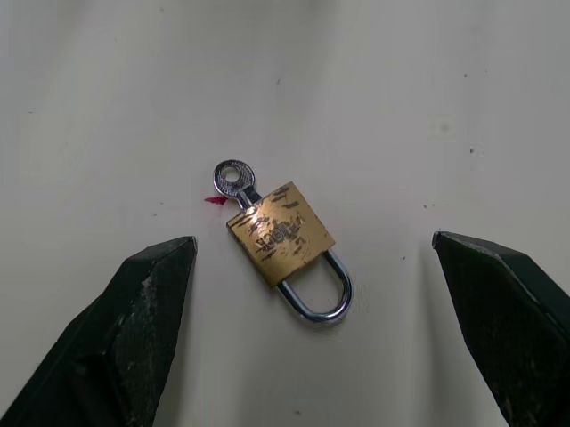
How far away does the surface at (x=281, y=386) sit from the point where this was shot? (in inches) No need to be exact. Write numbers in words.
Four inches.
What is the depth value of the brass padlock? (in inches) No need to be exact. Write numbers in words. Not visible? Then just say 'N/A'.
Four inches.
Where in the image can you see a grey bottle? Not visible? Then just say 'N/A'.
N/A
